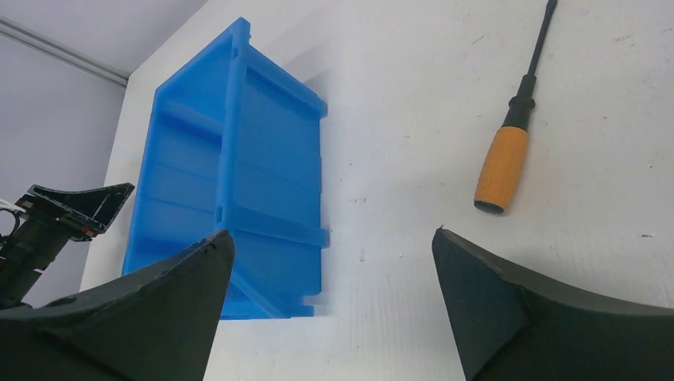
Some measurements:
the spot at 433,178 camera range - 10.1 in.
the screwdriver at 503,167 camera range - 8.1 in.
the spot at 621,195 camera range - 7.2 in.
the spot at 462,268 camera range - 4.5 in.
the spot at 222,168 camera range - 9.4 in.
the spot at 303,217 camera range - 11.6 in.
